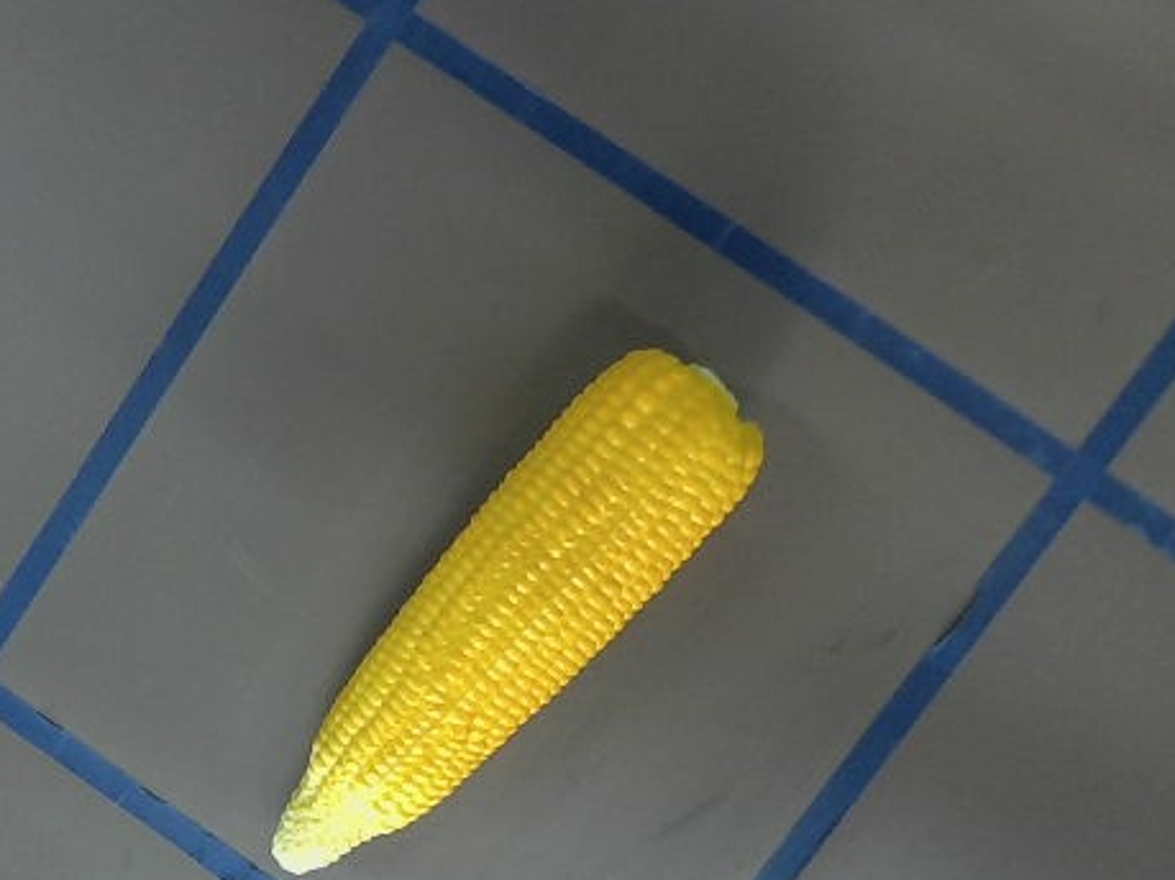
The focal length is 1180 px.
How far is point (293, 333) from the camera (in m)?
0.354
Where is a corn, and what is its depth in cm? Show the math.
Location: (648, 459)
Edge pixels: (279, 862), (718, 383)
Span in pixels = √((718 - 279)² + (862 - 383)²) = 650 px
True span ≈ 18.1 cm
Depth = focal length × true span / span in pixels = 1180 × 18.1 / 650 = 32.9 cm
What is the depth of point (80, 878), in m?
0.373
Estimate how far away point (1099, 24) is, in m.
0.325
